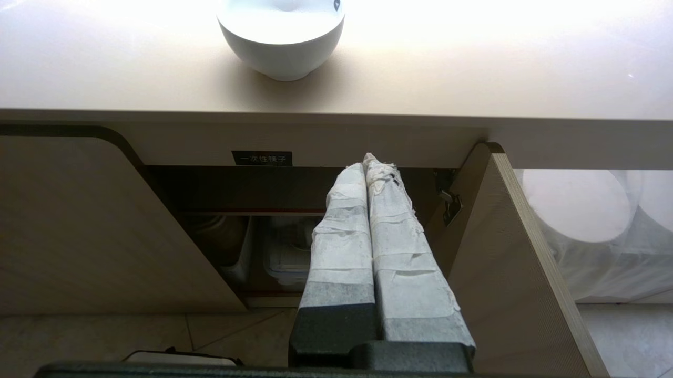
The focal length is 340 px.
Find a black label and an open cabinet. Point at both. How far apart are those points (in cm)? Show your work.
Black label: pixel (262, 158), depth ≈ 40.9 cm
Open cabinet: pixel (79, 220), depth ≈ 51.5 cm
Offset across the image ≈ 32.0 cm
Depth offset = 51.5 - 40.9 = 10.6 cm
Distance = √(offset across the image² + depth offset²) = √(32.0² + 10.6²) = 33.7 cm
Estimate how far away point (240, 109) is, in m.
0.324
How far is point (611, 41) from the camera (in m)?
0.408
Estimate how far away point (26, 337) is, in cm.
112.1
